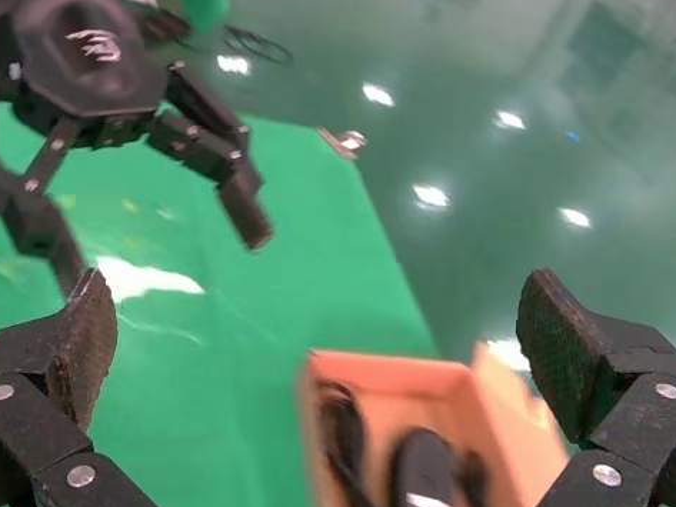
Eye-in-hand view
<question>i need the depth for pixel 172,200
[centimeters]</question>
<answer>About 72.4 cm.</answer>
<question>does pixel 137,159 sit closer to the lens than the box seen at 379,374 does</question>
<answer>No.</answer>
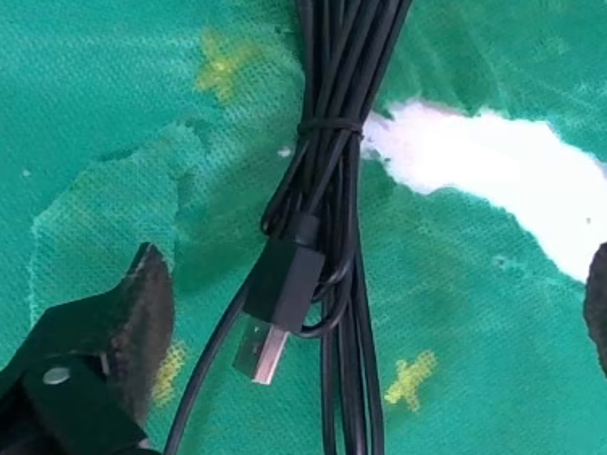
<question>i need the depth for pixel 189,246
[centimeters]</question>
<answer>About 16.7 cm.</answer>
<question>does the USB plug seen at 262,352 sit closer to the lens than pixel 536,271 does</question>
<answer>Yes.</answer>
